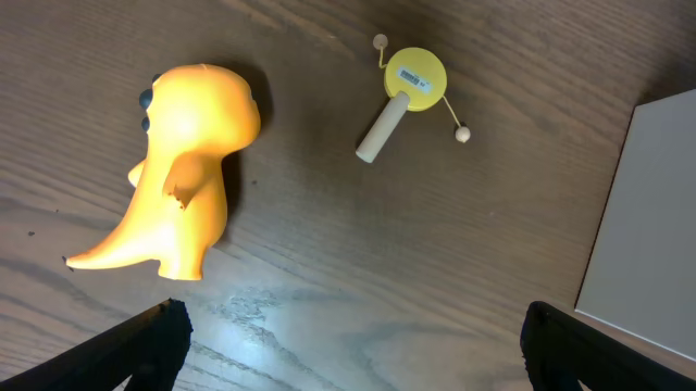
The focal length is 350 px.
the yellow drum toy range from camera (centimeters):
27
the spot at pixel x=289, y=64 depth estimate (centimeters):
28
depth at the spot at pixel x=321, y=276 (centimeters):
28
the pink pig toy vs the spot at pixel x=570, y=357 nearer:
not in frame
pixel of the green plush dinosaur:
not in the image
pixel of the orange dinosaur:
x=186, y=163
